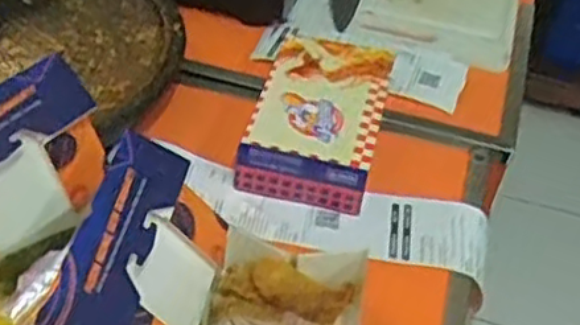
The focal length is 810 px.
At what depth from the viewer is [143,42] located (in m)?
0.802

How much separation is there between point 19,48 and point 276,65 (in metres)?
0.266

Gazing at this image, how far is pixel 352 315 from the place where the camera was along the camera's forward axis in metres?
0.623

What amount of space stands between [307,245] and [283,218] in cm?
3.7

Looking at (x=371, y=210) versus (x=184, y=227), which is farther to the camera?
(x=371, y=210)

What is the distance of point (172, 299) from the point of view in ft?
1.701

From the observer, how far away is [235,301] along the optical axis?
1.946ft

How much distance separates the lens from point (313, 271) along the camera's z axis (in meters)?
0.609

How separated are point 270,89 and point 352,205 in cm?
12.9

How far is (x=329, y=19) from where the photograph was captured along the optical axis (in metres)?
0.926

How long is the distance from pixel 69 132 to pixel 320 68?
0.262 meters

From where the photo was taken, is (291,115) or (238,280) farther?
(291,115)

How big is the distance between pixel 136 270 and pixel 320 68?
33.5 cm

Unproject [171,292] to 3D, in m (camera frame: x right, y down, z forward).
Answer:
(-0.077, 0.084, 0.520)

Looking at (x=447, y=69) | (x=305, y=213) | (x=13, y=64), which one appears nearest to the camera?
(x=305, y=213)

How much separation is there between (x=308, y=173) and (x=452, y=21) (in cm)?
38.0

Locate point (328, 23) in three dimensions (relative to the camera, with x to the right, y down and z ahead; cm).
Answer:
(4.3, -15.7, 92.2)

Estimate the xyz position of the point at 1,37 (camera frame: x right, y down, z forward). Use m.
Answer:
(-0.294, -0.128, 0.808)

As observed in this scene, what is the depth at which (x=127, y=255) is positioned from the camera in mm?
499

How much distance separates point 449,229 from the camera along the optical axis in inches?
27.37

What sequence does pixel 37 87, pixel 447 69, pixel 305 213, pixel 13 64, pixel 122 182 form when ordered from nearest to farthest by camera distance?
pixel 122 182
pixel 37 87
pixel 305 213
pixel 13 64
pixel 447 69

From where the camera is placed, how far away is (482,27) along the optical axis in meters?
0.963

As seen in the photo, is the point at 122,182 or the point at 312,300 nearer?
the point at 122,182
